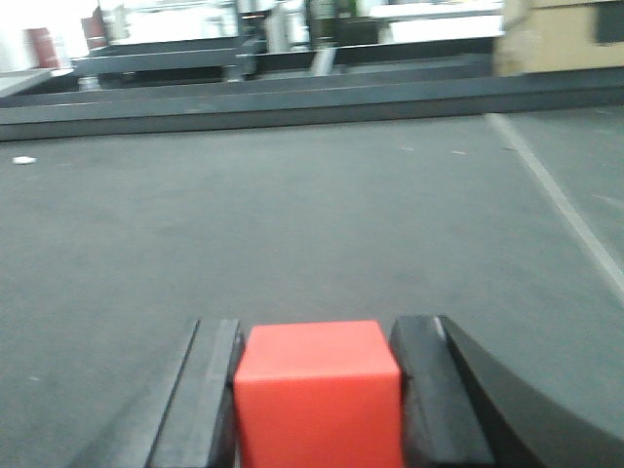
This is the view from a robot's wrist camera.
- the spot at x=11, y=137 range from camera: 117.3 centimetres
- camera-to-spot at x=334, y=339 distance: 10.8 centimetres
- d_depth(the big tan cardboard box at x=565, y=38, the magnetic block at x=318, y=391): 83.6 centimetres
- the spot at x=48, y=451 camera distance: 40.5 centimetres
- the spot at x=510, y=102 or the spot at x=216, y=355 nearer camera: the spot at x=216, y=355
